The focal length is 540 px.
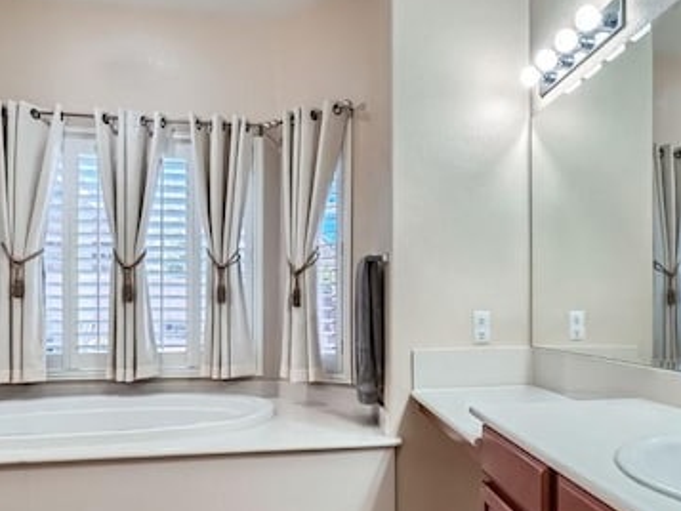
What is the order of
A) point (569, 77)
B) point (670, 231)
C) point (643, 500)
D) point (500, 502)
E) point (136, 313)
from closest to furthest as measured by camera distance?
point (643, 500)
point (500, 502)
point (670, 231)
point (569, 77)
point (136, 313)

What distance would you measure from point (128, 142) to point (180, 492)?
1.90m

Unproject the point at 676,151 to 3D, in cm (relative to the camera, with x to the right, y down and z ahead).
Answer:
(95, -29, 145)

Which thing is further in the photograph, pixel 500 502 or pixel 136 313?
pixel 136 313

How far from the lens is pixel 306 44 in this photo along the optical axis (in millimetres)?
3246

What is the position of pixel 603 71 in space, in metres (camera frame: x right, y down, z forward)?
(0.93, -0.64, 1.87)

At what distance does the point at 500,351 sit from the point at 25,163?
2615 millimetres

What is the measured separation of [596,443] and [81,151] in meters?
3.06

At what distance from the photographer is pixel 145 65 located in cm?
332

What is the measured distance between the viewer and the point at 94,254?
3.16 m

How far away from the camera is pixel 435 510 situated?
220 centimetres

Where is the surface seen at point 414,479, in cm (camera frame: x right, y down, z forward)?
(32, 95, 219)

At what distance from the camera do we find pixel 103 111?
125 inches

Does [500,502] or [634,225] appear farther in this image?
[634,225]

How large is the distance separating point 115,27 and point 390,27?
177 centimetres

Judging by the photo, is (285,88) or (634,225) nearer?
(634,225)

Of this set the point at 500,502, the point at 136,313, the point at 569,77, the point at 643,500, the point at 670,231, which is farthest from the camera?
the point at 136,313

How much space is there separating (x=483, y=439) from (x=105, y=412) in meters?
2.26

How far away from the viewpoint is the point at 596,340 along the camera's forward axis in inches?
72.2

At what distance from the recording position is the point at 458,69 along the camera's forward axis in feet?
7.60

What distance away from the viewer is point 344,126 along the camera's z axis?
9.79 ft

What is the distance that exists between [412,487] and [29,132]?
266cm

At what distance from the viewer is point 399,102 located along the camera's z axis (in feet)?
7.48
